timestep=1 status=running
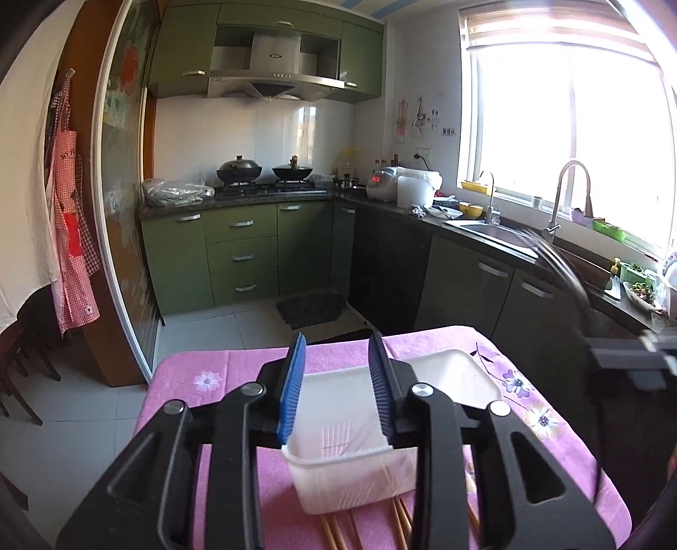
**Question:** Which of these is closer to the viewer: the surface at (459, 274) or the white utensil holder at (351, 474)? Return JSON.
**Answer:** {"answer": "white utensil holder at (351, 474)"}

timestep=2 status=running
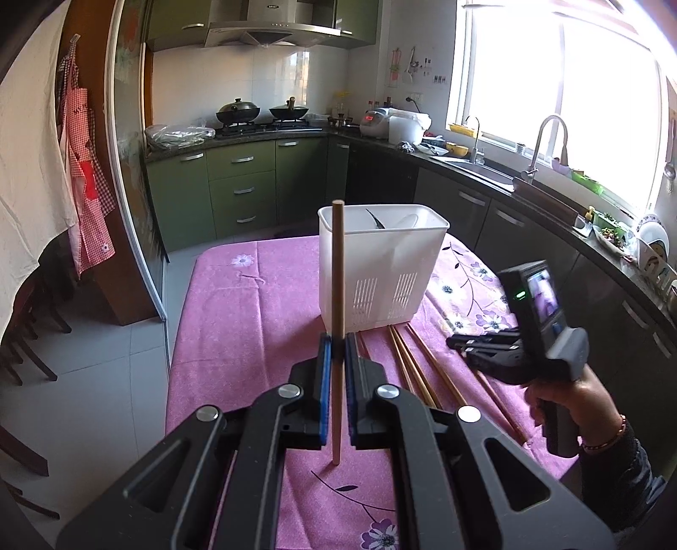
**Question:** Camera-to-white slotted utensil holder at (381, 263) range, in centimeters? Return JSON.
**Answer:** {"answer_cm": 28}

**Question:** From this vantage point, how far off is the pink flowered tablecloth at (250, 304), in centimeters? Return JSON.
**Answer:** {"answer_cm": 38}

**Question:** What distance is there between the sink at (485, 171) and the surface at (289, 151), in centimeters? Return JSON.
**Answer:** {"answer_cm": 127}

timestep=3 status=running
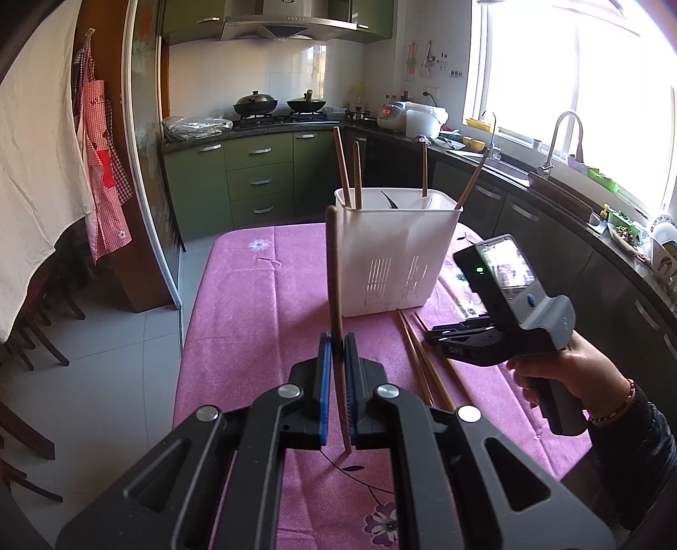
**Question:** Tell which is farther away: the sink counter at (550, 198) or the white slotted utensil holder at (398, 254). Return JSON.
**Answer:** {"answer": "sink counter"}

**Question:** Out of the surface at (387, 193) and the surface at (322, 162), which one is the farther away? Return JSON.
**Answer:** {"answer": "surface at (322, 162)"}

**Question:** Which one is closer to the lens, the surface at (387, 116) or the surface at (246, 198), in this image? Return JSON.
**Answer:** {"answer": "surface at (387, 116)"}

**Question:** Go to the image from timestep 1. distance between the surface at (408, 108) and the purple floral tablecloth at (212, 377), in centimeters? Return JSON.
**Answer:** {"answer_cm": 207}

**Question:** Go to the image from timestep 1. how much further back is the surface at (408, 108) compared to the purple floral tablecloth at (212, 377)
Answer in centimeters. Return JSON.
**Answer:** {"answer_cm": 130}

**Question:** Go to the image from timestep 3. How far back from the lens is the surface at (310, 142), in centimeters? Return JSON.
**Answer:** {"answer_cm": 165}

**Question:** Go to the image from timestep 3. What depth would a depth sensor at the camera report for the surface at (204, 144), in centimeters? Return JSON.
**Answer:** {"answer_cm": 134}

